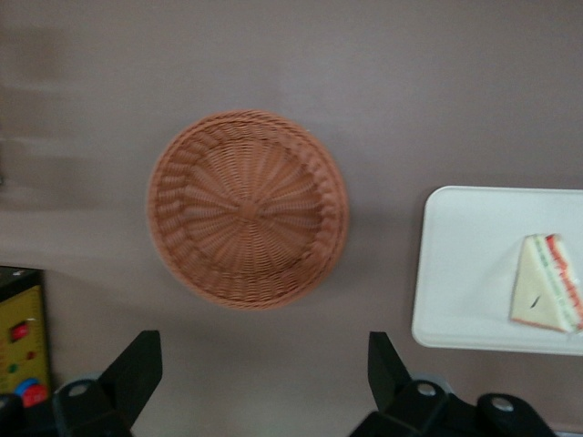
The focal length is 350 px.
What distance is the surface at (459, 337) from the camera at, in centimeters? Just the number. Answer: 57.5
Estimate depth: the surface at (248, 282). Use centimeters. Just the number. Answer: 56.3
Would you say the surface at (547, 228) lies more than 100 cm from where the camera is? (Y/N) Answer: N
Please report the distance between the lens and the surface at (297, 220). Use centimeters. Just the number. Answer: 54.6
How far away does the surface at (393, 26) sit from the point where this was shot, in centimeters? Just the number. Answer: 49.1
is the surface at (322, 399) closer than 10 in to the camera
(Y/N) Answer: N
